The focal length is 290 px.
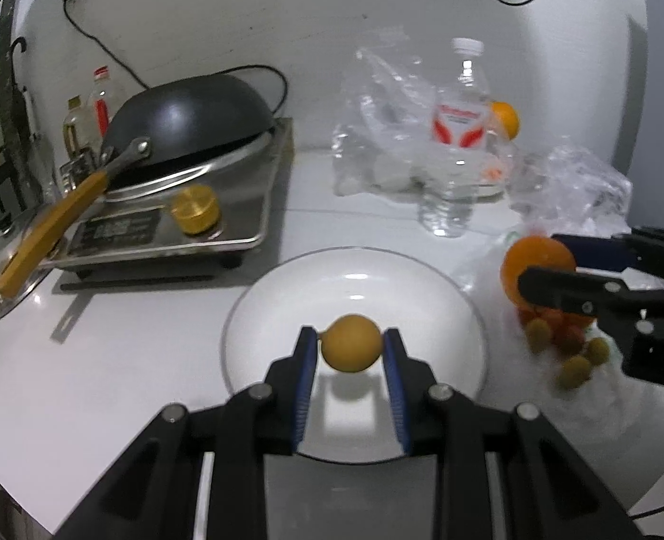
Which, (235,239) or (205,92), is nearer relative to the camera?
(235,239)

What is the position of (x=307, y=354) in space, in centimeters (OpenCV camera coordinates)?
(-0.9, 3.0, 10.2)

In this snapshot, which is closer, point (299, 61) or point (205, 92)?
point (205, 92)

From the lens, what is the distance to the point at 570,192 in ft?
0.810

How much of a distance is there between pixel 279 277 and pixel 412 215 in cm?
21.0

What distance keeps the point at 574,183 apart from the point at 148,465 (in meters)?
0.410

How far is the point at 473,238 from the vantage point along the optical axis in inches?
12.64

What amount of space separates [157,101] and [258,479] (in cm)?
41.4

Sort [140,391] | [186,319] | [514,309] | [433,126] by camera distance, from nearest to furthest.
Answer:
[140,391], [514,309], [186,319], [433,126]

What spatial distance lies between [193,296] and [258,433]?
22.4cm

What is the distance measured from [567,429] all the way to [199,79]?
0.553 metres

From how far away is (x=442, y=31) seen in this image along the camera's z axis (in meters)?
0.420

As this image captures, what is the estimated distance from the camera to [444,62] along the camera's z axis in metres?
0.467

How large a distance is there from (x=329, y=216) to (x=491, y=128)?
0.278 metres

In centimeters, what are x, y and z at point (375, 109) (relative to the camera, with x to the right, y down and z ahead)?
(5.4, -20.6, 33.1)

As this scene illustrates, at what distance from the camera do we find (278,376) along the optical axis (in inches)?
3.55

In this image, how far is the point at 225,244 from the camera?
0.714 ft

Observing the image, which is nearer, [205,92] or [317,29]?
[205,92]

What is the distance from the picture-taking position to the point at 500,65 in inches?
17.76

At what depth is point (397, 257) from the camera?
24.4 centimetres

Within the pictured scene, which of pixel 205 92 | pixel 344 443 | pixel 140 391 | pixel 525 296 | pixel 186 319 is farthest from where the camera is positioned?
pixel 205 92

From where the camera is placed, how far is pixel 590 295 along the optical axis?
0.081m

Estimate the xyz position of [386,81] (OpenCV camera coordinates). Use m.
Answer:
(0.063, -0.226, 0.292)
